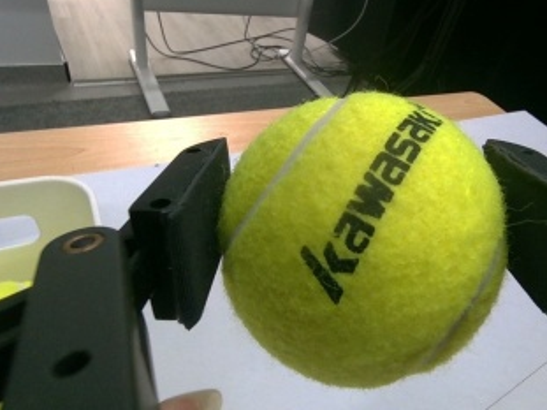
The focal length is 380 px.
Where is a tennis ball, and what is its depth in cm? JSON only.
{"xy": [363, 215], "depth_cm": 7.5}
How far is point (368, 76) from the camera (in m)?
2.077
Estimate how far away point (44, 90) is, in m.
1.477
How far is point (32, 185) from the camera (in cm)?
19.3
